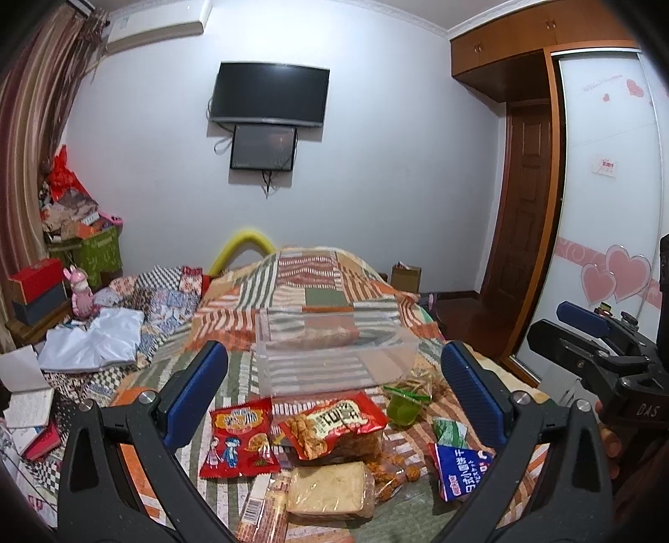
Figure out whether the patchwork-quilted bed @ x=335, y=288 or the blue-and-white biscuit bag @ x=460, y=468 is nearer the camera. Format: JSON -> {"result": "blue-and-white biscuit bag"}
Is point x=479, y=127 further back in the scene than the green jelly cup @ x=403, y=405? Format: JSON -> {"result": true}
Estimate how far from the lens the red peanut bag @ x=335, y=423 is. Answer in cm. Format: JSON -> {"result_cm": 21.5}
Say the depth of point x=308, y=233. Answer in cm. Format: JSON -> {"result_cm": 173.7}
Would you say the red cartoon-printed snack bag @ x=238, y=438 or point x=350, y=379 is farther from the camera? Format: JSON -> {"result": "point x=350, y=379"}
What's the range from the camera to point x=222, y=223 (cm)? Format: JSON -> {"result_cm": 155.4}
